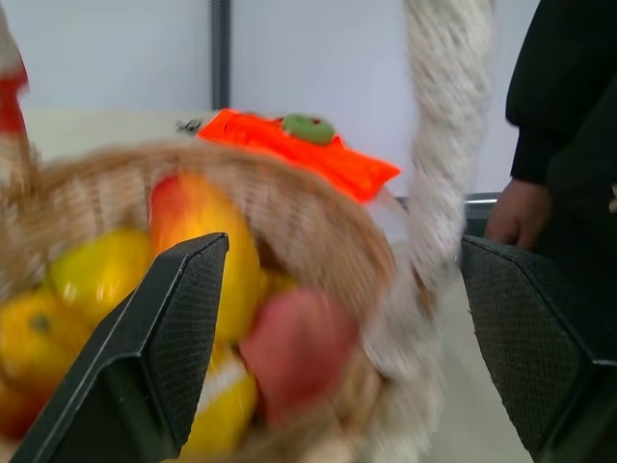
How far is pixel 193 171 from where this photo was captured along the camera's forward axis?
9.33 inches

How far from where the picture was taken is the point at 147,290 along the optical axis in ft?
0.228

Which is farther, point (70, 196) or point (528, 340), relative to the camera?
point (70, 196)

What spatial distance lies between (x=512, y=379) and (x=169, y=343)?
2.58 inches

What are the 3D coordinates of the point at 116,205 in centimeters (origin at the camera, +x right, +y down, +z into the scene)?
(-11.7, -1.6, 23.6)

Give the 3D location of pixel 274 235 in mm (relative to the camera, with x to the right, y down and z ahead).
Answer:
(-19, 3, 250)

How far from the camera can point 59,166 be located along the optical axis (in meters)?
0.216

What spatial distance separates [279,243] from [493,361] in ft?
0.584

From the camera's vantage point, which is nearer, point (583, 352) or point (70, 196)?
point (583, 352)

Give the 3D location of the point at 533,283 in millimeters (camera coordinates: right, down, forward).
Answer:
(43, 10, 70)

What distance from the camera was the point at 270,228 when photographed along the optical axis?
0.819ft

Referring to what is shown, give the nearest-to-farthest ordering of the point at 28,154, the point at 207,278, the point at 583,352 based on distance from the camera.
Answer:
1. the point at 583,352
2. the point at 207,278
3. the point at 28,154

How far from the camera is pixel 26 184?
0.202m

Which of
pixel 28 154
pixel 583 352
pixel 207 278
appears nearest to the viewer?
pixel 583 352

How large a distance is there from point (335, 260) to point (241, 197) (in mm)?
74

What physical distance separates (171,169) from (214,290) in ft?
0.546

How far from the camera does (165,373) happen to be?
6.4 cm

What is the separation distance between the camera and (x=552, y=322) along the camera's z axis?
6.3cm

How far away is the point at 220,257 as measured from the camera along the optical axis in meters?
0.097

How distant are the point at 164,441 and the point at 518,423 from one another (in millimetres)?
66

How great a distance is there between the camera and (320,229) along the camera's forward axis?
0.235 meters

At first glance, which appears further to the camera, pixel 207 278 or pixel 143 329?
pixel 207 278
